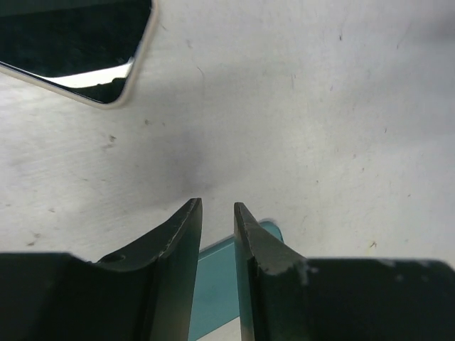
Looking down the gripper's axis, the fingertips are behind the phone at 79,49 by 67 millimetres.
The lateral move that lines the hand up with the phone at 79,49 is 77 millimetres to the left.
